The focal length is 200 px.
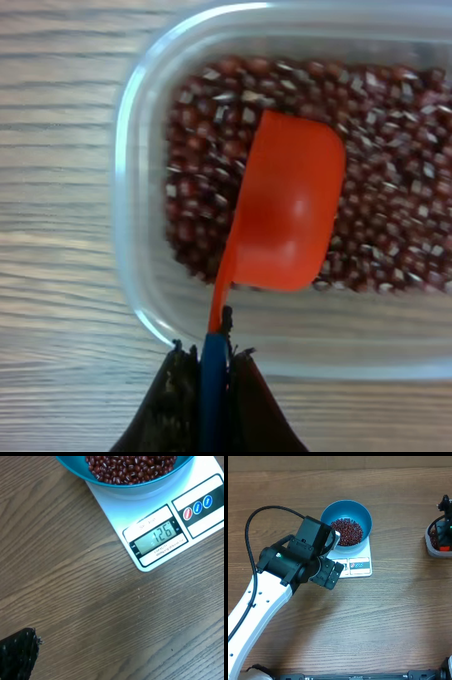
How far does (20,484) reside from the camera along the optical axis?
305mm

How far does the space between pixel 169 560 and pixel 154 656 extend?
137 millimetres

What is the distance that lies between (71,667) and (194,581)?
215mm

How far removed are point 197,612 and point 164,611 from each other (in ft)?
0.15

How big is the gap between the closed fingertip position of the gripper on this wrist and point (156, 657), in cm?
21.0

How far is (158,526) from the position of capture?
253mm

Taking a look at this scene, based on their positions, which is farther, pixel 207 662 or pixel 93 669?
pixel 93 669

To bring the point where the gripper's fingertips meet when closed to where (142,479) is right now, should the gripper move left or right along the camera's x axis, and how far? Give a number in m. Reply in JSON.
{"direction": "right", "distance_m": 0.023}

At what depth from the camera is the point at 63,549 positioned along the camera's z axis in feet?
0.97

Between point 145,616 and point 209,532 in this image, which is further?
point 145,616

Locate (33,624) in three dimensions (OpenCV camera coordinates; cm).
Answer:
(-11.2, 8.2, 30.8)

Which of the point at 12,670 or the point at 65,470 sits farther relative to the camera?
the point at 65,470

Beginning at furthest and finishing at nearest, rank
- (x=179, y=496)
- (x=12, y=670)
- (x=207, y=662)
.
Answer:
(x=207, y=662), (x=179, y=496), (x=12, y=670)

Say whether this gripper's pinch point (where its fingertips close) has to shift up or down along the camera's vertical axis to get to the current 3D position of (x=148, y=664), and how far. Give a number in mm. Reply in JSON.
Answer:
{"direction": "down", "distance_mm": 101}

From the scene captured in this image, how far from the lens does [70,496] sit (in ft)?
0.96

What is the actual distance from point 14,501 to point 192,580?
276mm

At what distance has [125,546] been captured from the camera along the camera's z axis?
261 millimetres

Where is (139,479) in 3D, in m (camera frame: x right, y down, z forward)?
(0.030, -0.096, 0.217)

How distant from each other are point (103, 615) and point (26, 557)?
0.457ft

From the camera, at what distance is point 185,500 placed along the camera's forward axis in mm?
243

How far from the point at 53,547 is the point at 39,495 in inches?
2.99

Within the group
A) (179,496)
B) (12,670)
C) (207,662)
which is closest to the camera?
(12,670)

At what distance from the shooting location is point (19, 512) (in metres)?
0.31

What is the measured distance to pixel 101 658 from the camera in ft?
0.96

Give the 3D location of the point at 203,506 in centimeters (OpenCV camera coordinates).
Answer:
(11.4, -7.7, 24.1)

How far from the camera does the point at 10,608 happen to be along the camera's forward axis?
0.31 meters

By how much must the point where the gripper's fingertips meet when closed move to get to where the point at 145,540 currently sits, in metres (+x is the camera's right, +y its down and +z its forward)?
(0.032, -0.070, 0.162)
